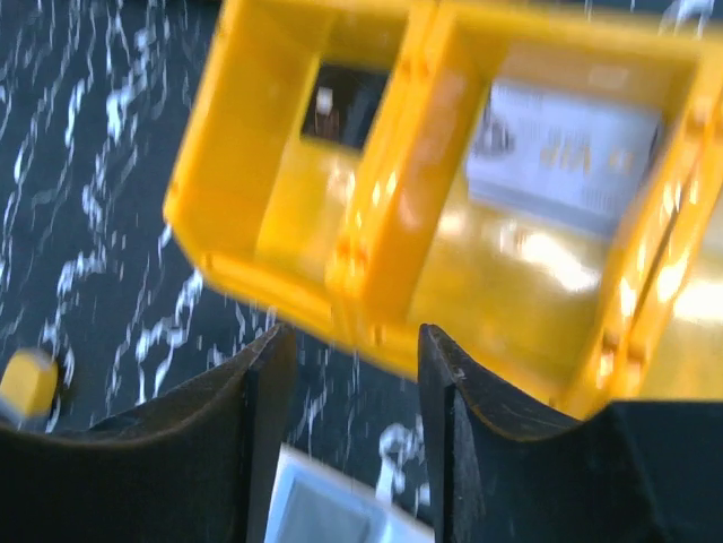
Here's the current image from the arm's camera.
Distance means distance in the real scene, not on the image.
measured distance the spot at pixel [339, 112] to the spot at pixel [191, 275] ... 6.5 inches
excess range of the spot at pixel [191, 275] relative to the spot at pixel [635, 238] ... 7.1 inches
lens-to-spot at pixel [436, 162] distance ... 10.1 inches
distance from camera to the spot at pixel [90, 220] ... 16.5 inches
nearer to lens (the spot at pixel [339, 112] / the spot at pixel [140, 281]) ... The spot at pixel [339, 112]
